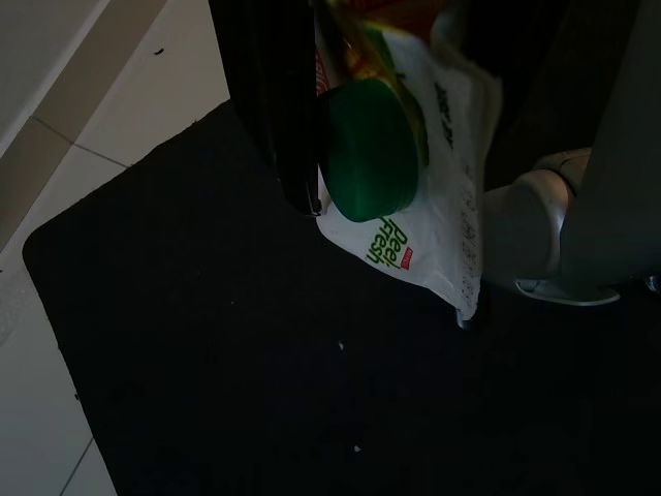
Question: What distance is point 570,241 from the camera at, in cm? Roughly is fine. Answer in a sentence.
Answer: From where the picture was taken, point 570,241 is about 26 centimeters away.

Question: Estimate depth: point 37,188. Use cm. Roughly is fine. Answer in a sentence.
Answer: Point 37,188 has a depth from the camera of 80 centimeters.

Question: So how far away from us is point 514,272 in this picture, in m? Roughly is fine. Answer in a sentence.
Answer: From the viewpoint of this photo, point 514,272 is 0.33 meters away.

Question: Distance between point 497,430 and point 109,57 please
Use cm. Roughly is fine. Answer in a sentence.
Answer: The distance separating point 497,430 and point 109,57 is roughly 95 centimeters.

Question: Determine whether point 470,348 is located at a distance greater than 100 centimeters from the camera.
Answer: Nope

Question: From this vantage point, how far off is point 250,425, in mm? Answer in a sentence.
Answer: Point 250,425 has a depth from the camera of 559 millimeters.

